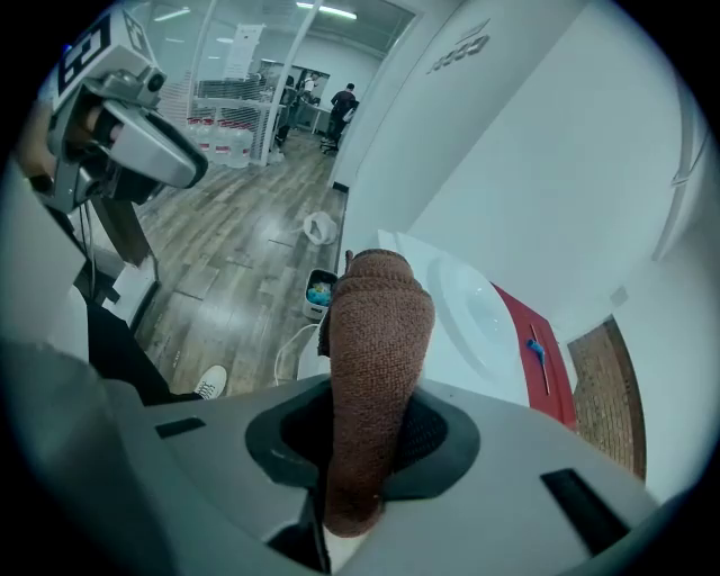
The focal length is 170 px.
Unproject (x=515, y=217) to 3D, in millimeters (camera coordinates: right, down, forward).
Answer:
(421, -200, 357)

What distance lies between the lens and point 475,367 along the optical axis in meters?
0.142

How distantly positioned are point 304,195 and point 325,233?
719 mm

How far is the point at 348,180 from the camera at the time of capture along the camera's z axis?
6.359 feet

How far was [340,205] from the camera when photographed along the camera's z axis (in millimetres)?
1848

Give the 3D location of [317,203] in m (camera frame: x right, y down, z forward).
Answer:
(-0.497, -0.941, 1.697)

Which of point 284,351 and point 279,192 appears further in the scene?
point 279,192

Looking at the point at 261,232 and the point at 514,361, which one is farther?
the point at 261,232

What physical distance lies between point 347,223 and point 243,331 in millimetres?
1080

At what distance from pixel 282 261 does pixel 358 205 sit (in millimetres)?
658

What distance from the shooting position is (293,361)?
81.4cm

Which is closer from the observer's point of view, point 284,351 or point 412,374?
point 412,374

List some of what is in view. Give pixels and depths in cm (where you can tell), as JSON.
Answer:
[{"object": "cloth", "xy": [377, 325], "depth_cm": 7.3}, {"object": "white plate", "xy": [479, 321]}]

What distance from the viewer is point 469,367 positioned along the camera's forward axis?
0.142 m

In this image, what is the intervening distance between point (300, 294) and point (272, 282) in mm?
194

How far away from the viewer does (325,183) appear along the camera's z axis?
2.032m

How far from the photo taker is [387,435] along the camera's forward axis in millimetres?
62

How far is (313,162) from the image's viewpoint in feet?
7.638
